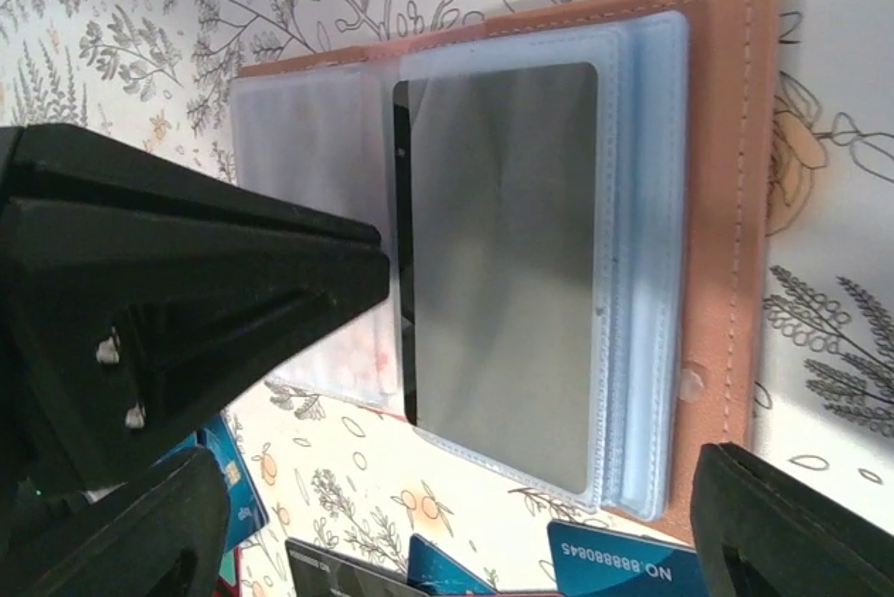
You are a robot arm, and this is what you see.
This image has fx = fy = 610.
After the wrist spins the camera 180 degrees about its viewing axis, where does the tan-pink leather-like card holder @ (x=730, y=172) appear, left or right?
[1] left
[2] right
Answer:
1
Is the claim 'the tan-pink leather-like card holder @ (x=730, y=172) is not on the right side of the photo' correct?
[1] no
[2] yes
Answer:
1
